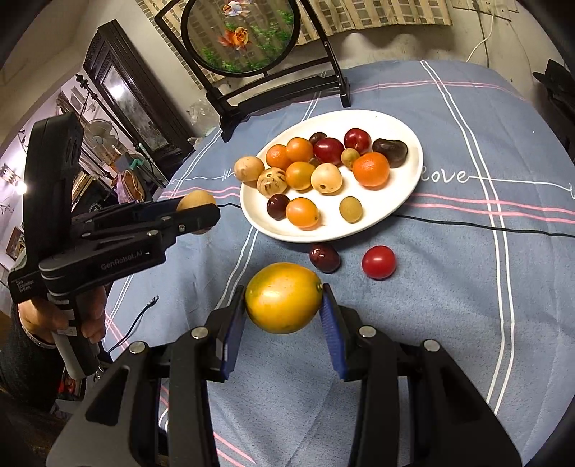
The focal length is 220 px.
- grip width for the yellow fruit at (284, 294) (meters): 0.036
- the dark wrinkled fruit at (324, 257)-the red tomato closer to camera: red tomato
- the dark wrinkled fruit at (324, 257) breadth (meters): 0.034
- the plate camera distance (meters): 0.232
